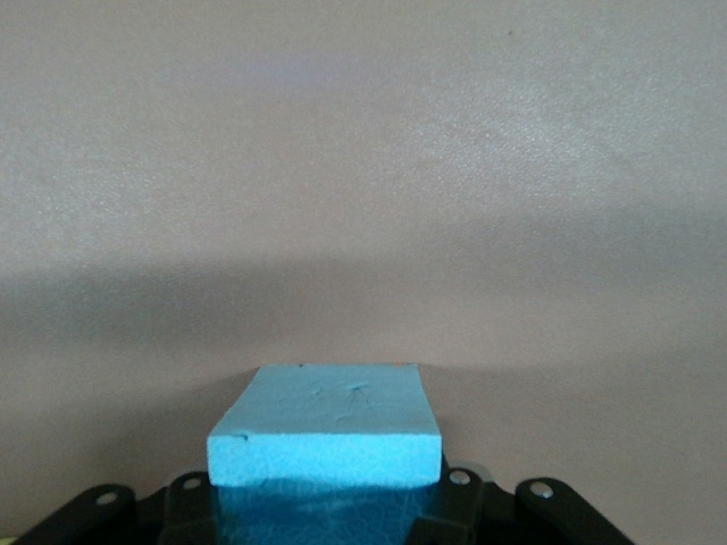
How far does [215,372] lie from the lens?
0.165 m

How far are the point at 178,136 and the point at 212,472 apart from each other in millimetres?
112

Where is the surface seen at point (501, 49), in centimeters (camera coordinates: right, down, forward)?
(4.7, -7.9, 15.3)

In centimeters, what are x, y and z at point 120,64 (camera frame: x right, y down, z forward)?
(-8.5, -7.3, 15.1)

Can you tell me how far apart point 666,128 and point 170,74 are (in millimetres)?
177

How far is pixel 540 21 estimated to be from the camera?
0.497 feet

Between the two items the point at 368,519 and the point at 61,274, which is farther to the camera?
the point at 61,274

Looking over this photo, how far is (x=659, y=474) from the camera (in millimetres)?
173

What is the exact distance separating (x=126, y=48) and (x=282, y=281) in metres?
0.097

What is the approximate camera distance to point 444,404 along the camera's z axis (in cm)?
16.8

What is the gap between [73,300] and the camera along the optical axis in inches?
6.35

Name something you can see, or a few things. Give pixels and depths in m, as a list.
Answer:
- blue block (325, 434): 0.107 m

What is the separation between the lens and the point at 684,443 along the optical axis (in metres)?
0.172

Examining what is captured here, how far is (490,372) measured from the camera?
0.167 meters

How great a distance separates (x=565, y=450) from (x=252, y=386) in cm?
12.3

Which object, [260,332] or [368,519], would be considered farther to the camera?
[260,332]

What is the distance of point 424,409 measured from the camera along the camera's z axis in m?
0.124
